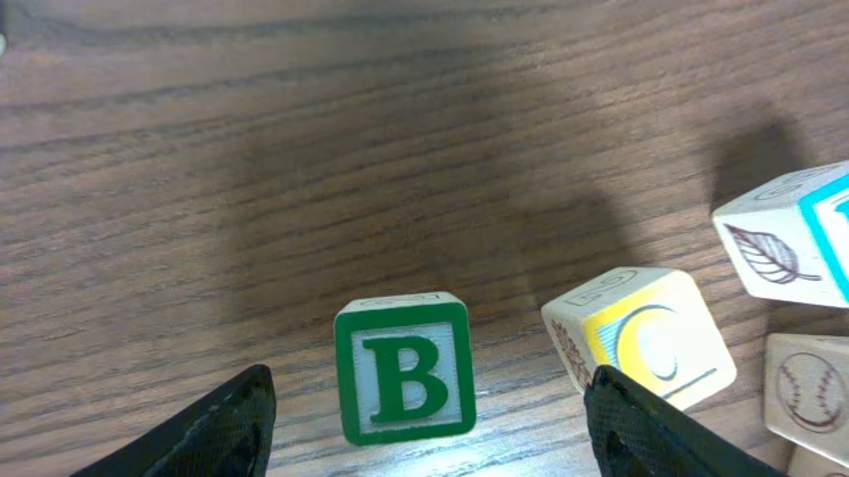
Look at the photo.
The gripper's remaining advance to be level with the baseball-face cube at (809, 391) is 1.6 cm.
The baseball-face cube at (809, 391) is positioned to the gripper's right.
In the end effector frame, the vertical misalignment between the approach axis and the baseball-face cube at (809, 391) is 1.7 cm down.
